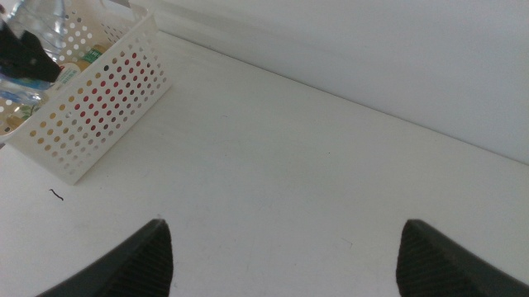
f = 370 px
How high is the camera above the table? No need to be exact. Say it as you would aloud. four hundred sixty-nine millimetres
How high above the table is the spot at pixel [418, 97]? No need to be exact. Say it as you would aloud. forty-seven millimetres
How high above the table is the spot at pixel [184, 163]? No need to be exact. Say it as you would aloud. zero millimetres
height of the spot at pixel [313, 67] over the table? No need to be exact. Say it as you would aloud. thirty-three millimetres
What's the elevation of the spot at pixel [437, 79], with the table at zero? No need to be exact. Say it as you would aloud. ninety-two millimetres
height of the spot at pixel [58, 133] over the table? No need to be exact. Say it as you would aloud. one hundred one millimetres
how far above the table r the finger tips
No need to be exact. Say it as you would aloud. three hundred fifty-two millimetres
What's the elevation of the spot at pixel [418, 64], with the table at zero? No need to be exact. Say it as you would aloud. one hundred five millimetres
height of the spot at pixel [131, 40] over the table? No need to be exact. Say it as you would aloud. one hundred thirty-five millimetres
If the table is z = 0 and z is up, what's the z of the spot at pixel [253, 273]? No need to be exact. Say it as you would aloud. zero millimetres
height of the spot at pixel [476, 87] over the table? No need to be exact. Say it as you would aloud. one hundred millimetres
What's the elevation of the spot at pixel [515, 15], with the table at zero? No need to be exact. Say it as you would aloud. two hundred nine millimetres
